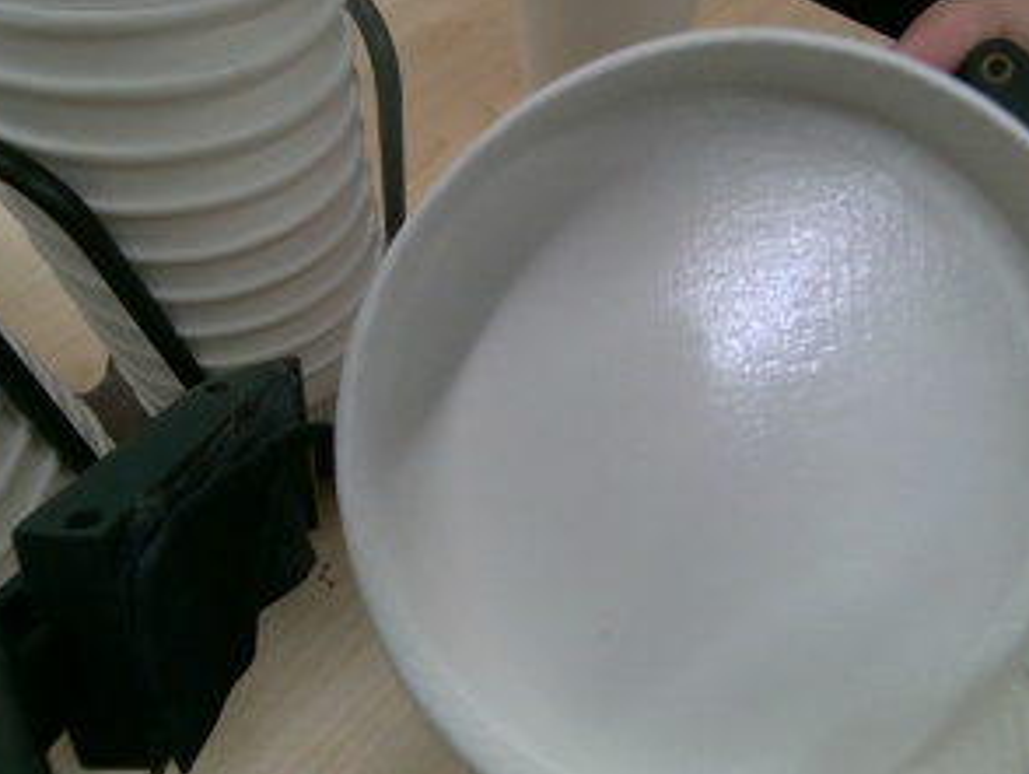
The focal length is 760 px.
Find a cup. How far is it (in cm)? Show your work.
Location: (600, 5)
Edge pixels: (523, 26), (687, 26)
Span in pixels = 687 - 523 = 164 px
Physical span ≈ 6.5 cm
Depth = focal length · physical span / span in pixels = 760 · 6.5 / 164 = 30.1 cm
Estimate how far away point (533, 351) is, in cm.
8.0
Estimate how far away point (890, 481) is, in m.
0.07
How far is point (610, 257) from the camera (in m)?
0.08
